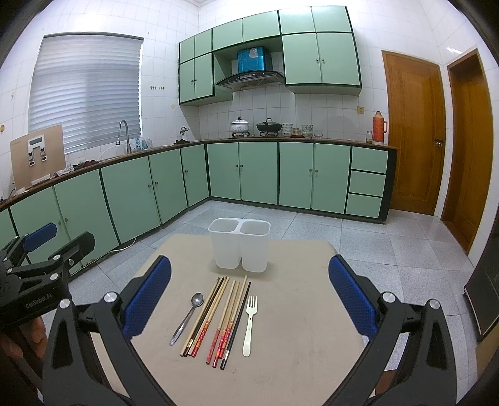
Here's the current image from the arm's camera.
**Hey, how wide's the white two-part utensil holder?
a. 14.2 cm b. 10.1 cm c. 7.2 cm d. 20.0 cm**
a

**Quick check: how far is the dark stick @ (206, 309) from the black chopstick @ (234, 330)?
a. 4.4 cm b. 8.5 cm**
b

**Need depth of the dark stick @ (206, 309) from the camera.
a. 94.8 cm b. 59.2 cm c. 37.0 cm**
c

